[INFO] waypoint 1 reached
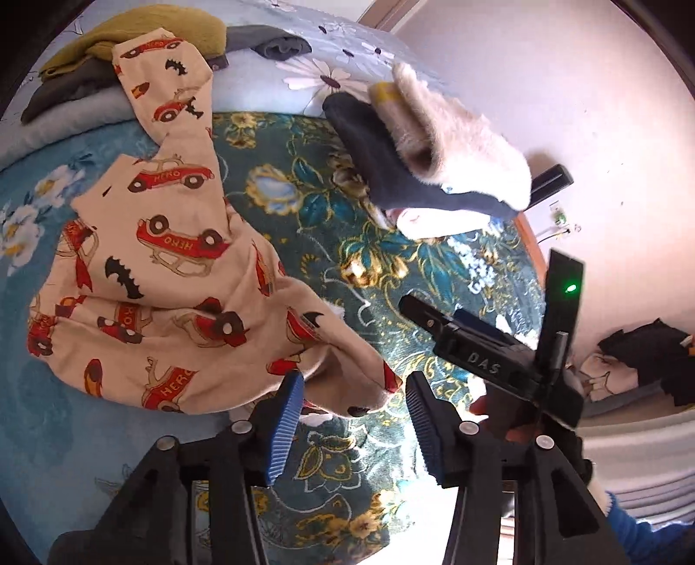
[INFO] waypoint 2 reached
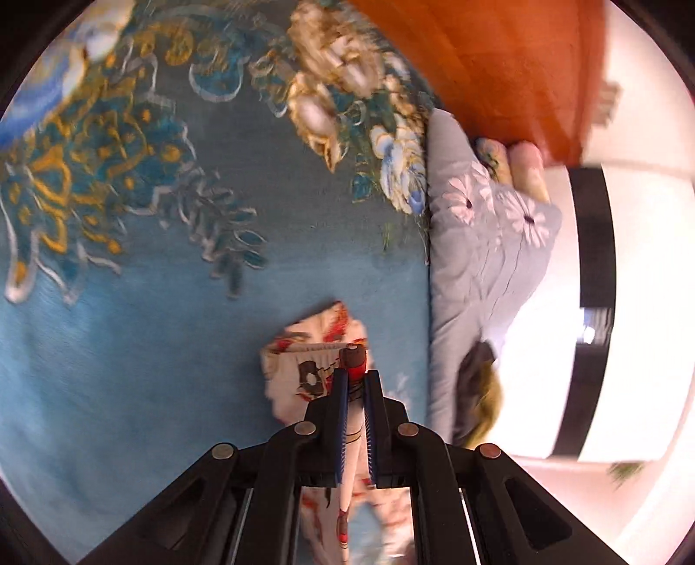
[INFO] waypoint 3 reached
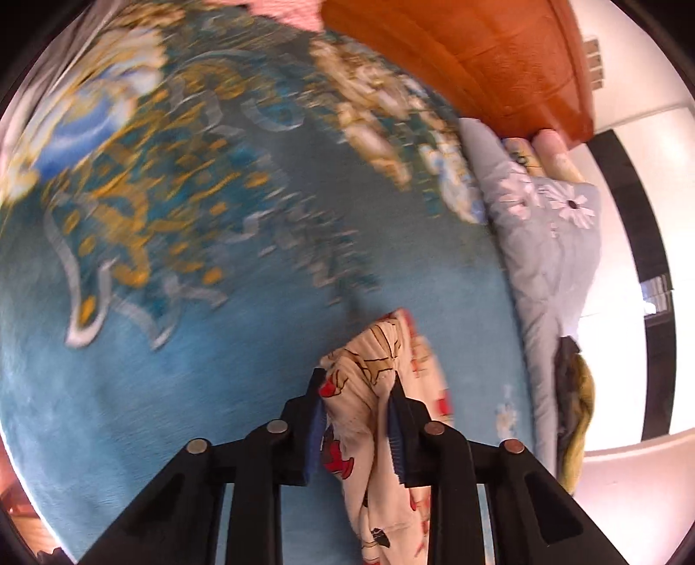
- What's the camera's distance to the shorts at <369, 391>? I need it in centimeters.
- 11.6 centimeters or so.
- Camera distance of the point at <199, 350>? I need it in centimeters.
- Roughly 11.8 centimeters.
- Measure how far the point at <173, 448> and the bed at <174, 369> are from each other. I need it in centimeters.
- They're about 4.1 centimeters apart.
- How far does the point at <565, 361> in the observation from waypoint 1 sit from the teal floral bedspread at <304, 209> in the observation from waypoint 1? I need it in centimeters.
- Just about 31.6 centimeters.
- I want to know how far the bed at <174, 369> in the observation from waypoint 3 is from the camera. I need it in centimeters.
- The bed at <174, 369> in the observation from waypoint 3 sits about 10.7 centimeters away.
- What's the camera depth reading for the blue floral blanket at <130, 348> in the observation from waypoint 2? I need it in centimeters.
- Roughly 12.8 centimeters from the viewpoint.
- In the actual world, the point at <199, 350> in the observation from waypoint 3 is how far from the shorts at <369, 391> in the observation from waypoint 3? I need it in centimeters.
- Just about 8.7 centimeters.
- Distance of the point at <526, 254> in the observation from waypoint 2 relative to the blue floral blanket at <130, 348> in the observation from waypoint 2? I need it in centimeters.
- Looks like 111.0 centimeters.
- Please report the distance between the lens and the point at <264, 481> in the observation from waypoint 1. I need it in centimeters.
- 6.4 centimeters or so.
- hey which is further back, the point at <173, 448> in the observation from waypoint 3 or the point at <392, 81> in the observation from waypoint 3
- That's the point at <392, 81> in the observation from waypoint 3.
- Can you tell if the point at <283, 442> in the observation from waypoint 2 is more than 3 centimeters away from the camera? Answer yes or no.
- Yes.
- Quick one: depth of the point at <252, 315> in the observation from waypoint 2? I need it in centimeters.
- It's about 21.2 centimeters away.
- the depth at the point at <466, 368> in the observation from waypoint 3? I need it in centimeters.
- Close to 28.8 centimeters.
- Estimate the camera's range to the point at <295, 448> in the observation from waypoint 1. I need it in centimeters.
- About 23.1 centimeters.
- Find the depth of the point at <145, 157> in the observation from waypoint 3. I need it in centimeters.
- Approximately 10.8 centimeters.
